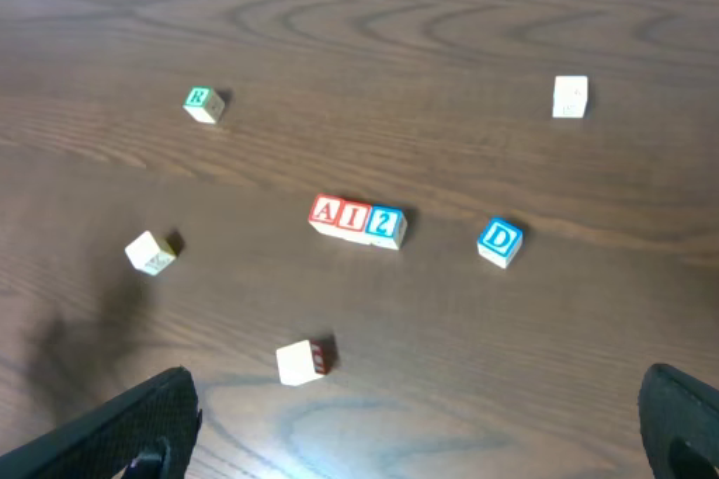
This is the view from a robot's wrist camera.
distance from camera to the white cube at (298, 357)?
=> Roughly 39.9 cm from the viewpoint.
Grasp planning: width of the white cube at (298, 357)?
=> Best guess: 4.0 cm.
